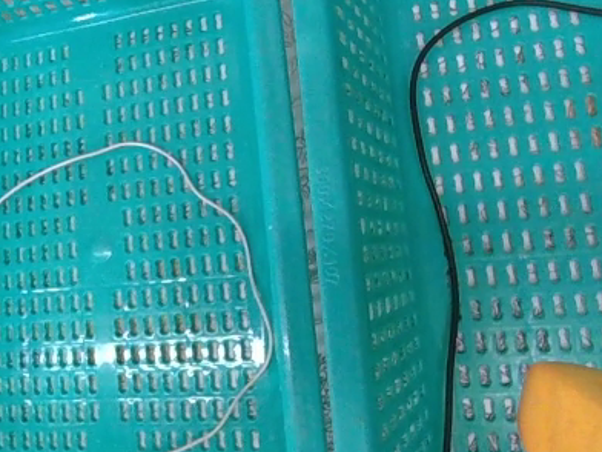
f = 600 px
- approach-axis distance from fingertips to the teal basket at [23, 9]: 30 cm.
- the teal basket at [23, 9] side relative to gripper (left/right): Left.
